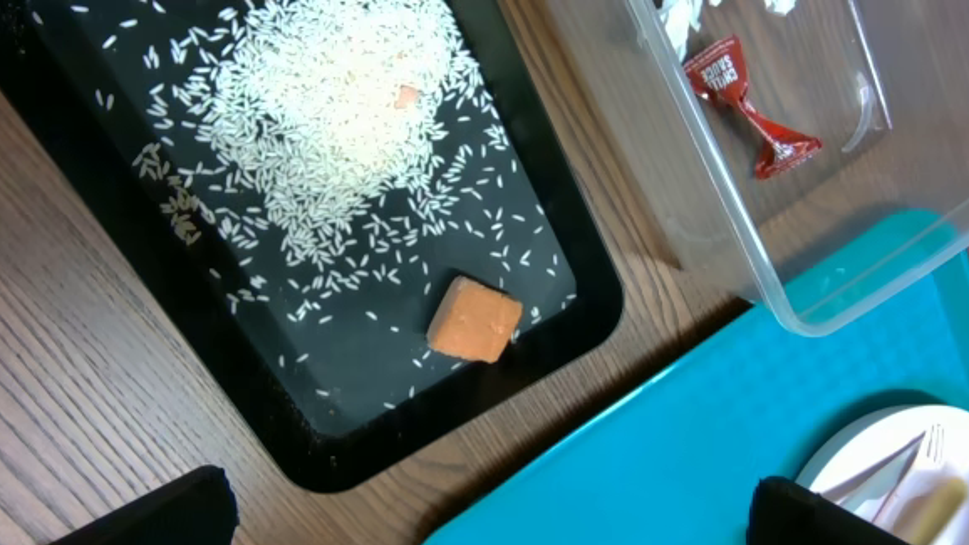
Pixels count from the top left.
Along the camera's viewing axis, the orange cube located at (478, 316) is 0.273 m out.
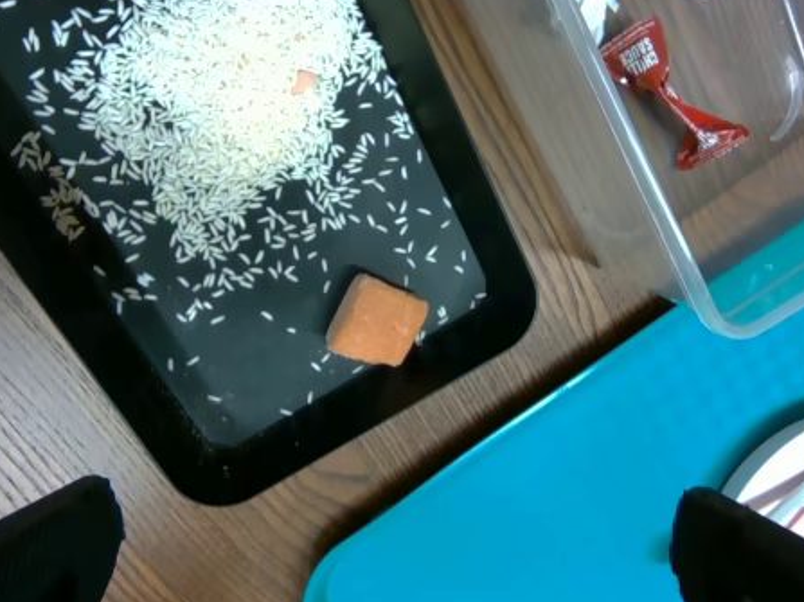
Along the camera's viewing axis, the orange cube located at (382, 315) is 0.274 m out.
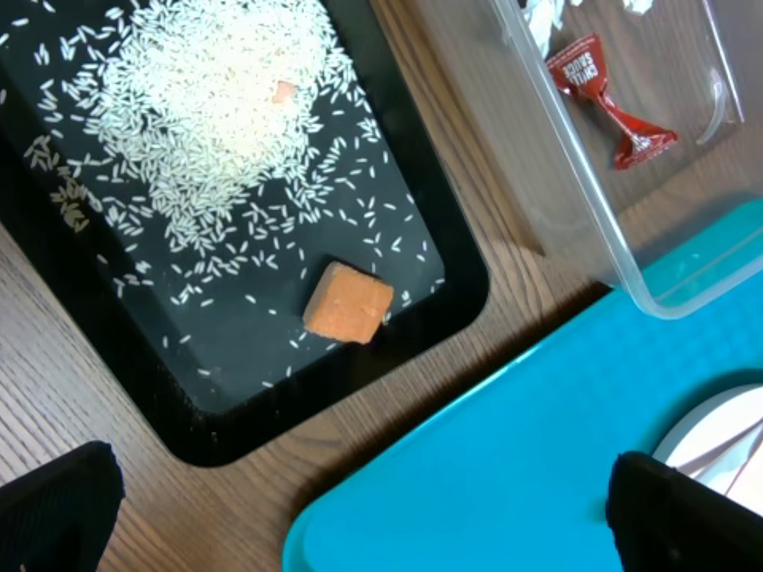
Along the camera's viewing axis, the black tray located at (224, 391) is 0.293 m out.
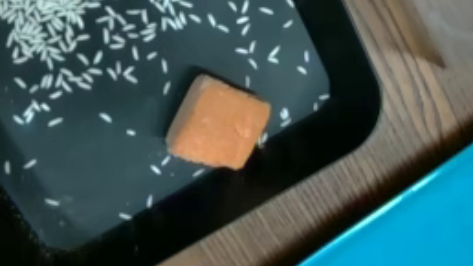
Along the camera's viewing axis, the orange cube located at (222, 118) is 0.273 m out.
